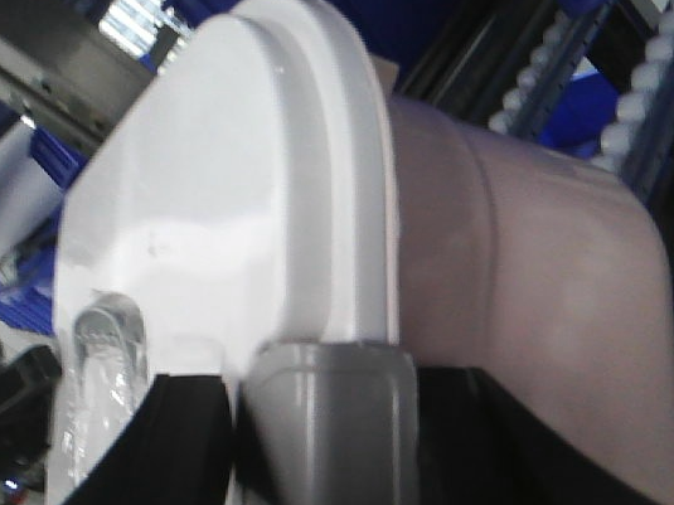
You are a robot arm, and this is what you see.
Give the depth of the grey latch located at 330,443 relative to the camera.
The grey latch located at 330,443 sits about 3.7 in away.

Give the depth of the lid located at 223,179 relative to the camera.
The lid located at 223,179 sits about 5.2 in away.

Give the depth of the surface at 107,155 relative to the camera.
The surface at 107,155 sits about 8.1 in away.

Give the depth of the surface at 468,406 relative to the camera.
The surface at 468,406 sits about 3.9 in away.

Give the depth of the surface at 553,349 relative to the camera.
The surface at 553,349 sits about 5.6 in away.

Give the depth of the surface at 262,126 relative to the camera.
The surface at 262,126 sits about 4.7 in away.

